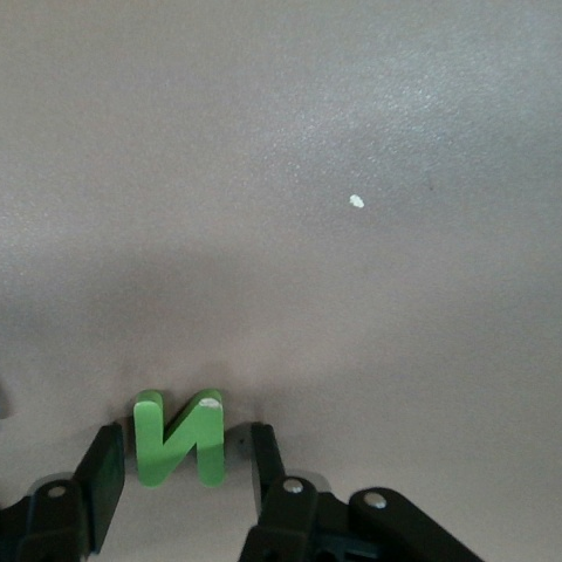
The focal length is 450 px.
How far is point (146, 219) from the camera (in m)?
0.15
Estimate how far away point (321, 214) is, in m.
0.15
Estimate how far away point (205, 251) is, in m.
0.15
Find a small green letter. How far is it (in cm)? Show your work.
Location: (198, 426)
Edge pixels: (136, 439), (223, 438)
Size in pixels = √((223 - 136)² + (439 - 438)²) = 87 px
Actual size ≈ 2.9 cm
Depth = focal length × actual size / size in pixels = 450 × 2.9 / 87 = 15.0 cm
